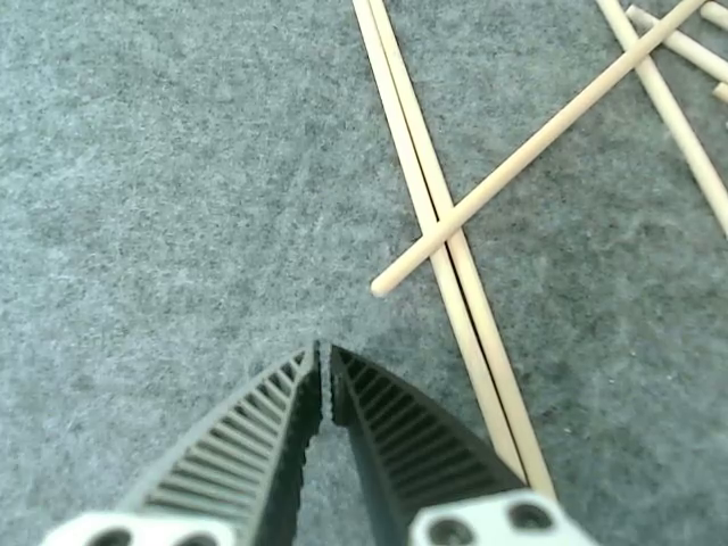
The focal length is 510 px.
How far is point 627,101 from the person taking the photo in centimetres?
17.5

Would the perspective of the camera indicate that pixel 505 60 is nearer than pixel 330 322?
No

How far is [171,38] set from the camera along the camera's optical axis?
7.05 inches

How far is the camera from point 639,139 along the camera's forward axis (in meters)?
0.17

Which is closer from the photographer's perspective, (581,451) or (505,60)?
(581,451)

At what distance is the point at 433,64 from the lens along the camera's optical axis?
0.18 m

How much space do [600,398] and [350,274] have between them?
0.08 meters

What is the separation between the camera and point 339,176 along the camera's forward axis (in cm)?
16.6

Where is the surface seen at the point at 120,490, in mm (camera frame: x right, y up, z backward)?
(-67, -60, -142)

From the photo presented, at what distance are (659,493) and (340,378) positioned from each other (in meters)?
0.10

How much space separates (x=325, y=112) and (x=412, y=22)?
0.154 feet

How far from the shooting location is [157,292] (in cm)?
15.6

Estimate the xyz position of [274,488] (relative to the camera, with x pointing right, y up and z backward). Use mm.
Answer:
(-14, -34, -82)

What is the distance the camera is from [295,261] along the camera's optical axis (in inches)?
6.27

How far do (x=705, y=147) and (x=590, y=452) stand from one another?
4.26 inches

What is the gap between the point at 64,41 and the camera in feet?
0.59

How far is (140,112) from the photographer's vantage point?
172 millimetres

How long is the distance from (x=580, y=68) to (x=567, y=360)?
0.331ft

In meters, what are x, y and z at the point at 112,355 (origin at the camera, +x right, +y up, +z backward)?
(-0.073, -0.024, -0.152)

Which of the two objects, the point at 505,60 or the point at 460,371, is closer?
the point at 460,371

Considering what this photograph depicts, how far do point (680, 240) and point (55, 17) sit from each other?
0.738 ft
